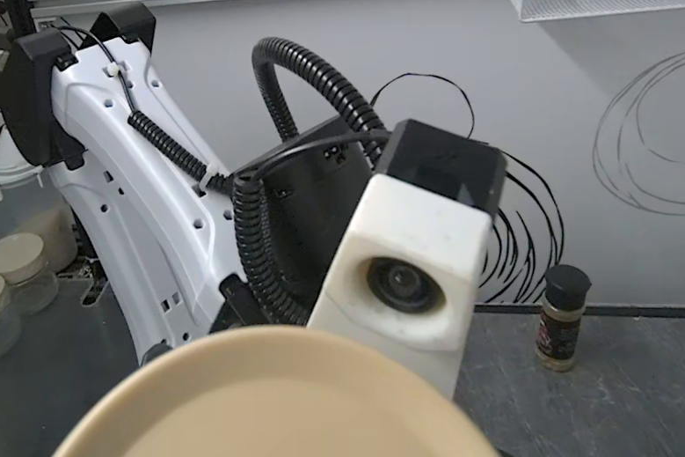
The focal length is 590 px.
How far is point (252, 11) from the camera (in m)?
0.673
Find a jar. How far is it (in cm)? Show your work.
Location: (14, 258)
Edge pixels: (1, 239), (50, 302)
Span in the image = √((50 − 1)² + (302 − 239)²) = 80 px
Real span ≈ 10.6 cm
Distance = focal length × real span ÷ span in the image = 590 × 10.6 ÷ 80 = 78.2 cm
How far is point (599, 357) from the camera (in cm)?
63.7
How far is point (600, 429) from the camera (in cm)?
56.7
